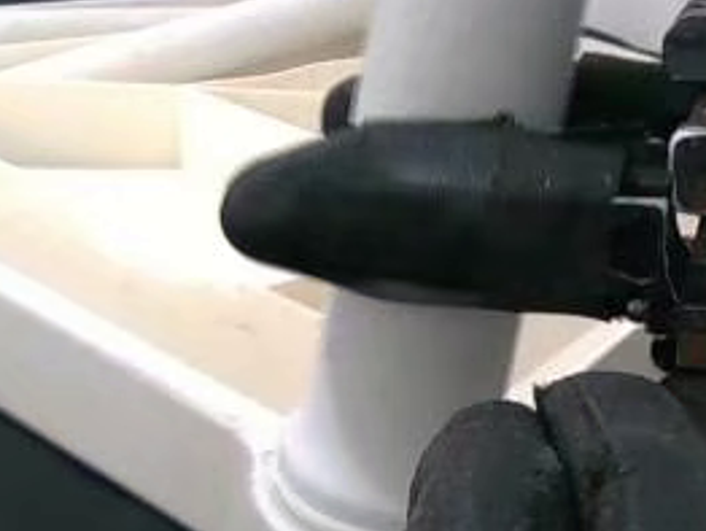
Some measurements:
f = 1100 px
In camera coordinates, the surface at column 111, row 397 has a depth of 9.7 in.
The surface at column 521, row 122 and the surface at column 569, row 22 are 0.7 in apart.
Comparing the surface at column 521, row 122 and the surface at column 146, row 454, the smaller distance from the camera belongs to the surface at column 521, row 122.
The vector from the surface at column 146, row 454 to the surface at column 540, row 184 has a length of 4.8 in.
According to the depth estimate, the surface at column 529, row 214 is 6.2 in from the camera.
